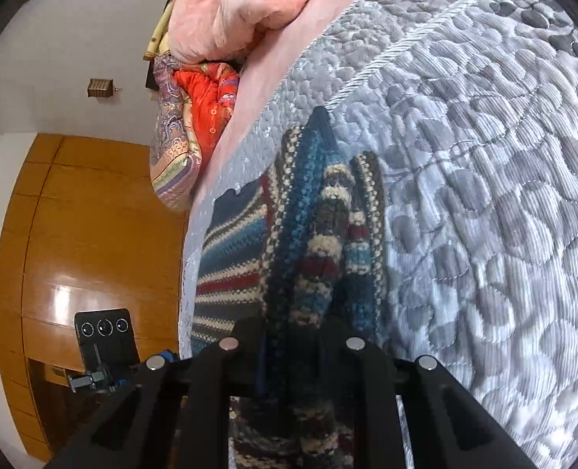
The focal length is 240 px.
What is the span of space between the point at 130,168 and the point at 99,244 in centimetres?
83.1

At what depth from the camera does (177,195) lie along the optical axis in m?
0.871

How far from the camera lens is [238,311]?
0.544ft

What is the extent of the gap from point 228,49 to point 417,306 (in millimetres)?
793

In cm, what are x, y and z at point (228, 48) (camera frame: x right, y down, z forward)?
(-18.4, -56.7, 54.5)

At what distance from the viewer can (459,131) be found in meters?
0.099

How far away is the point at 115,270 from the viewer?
5.525 feet

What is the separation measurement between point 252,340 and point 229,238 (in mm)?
141

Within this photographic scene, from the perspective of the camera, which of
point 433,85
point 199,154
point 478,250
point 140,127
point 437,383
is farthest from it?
point 140,127

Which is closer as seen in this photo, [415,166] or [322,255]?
[322,255]

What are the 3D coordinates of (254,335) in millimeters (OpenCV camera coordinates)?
(-12, 36, 80)

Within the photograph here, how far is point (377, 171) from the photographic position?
0.144m

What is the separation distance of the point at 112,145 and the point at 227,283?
270.6 centimetres

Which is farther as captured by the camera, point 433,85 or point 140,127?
point 140,127

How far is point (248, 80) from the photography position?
58.8cm

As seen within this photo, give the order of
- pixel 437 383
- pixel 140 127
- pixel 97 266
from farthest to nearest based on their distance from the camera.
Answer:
1. pixel 140 127
2. pixel 97 266
3. pixel 437 383

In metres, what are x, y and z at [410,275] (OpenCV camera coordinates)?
(0.069, 0.023, 0.122)

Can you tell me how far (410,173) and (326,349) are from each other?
113 mm

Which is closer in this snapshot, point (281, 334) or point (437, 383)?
point (437, 383)

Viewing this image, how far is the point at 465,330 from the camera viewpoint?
8.5 cm

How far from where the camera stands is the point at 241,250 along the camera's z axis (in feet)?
0.603

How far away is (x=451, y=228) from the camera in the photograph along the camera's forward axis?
4.07 inches

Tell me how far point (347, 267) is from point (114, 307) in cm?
222.2
